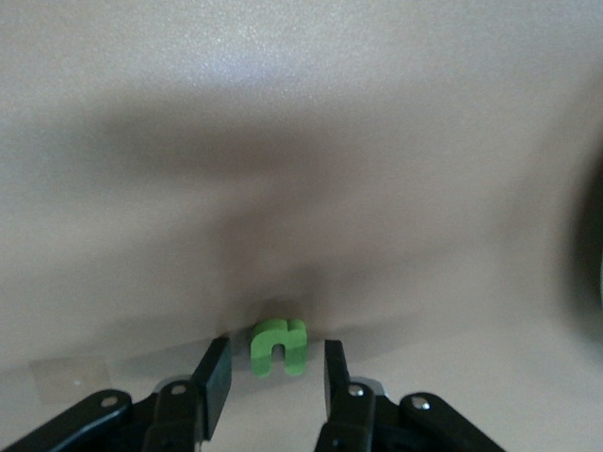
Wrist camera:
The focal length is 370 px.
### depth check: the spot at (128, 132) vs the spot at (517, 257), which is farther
the spot at (517, 257)

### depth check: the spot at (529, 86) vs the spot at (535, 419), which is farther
the spot at (535, 419)

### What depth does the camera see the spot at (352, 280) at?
6.0 in

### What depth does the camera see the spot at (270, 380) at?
6.5 in

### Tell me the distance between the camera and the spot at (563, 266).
6.4 in

